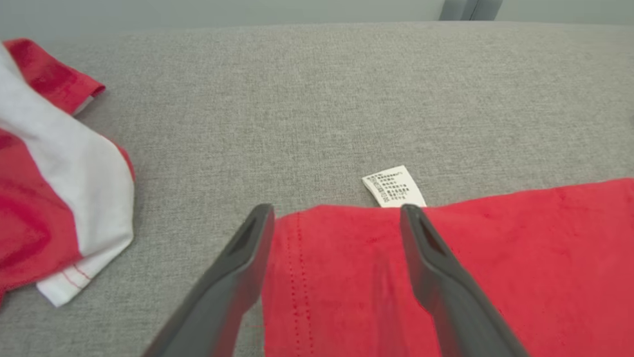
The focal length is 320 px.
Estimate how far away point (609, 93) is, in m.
0.22
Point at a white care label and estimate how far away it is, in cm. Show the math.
Location: (394, 187)
Endpoints: (373, 198), (416, 184)
Span in pixels = sqrt((416 - 373)**2 + (198 - 184)**2) = 45 px
Actual span ~ 2.5 cm
Distance = focal length * actual span / span in pixels = 320 * 2.5 / 45 = 17.8 cm
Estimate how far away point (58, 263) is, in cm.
13.0
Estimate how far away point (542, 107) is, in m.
0.20
